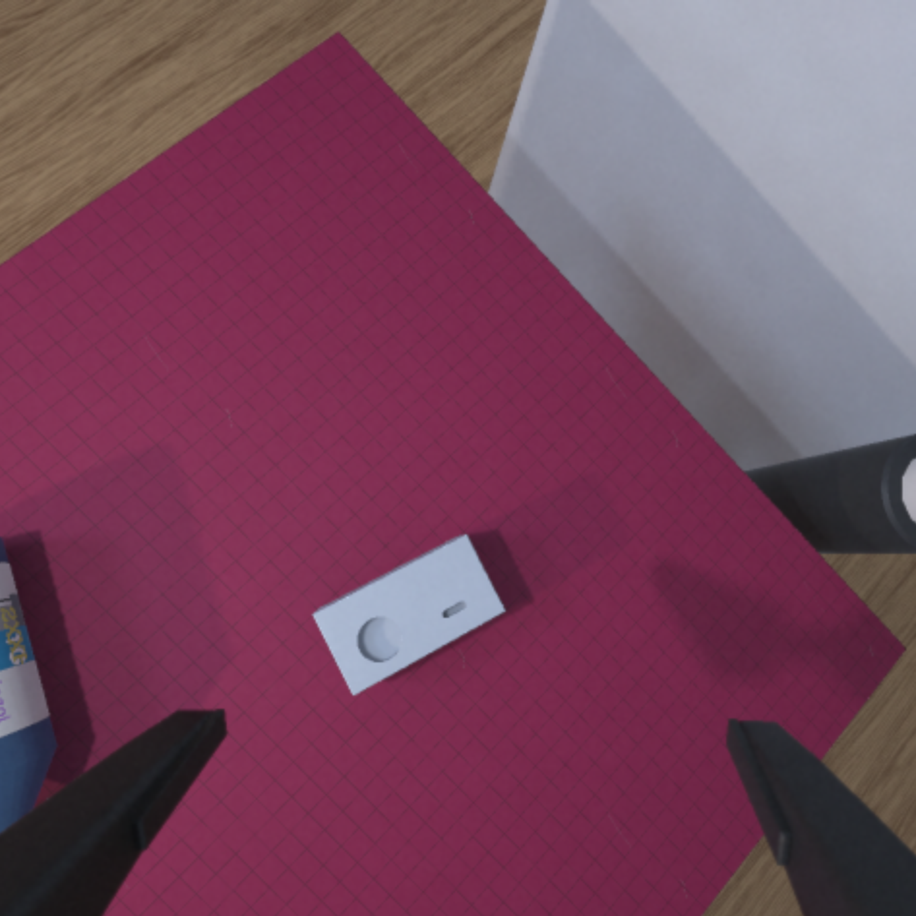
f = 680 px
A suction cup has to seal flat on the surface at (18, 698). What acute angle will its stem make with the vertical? ~69°
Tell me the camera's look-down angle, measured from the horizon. ~80°
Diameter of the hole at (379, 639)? ~2.5 centimeters
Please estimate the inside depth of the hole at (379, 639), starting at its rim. ~0.8 centimeters
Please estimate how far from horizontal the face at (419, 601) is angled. ~0°
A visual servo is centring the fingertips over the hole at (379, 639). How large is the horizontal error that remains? ~2.3 centimeters
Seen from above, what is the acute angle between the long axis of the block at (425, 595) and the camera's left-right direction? ~27°
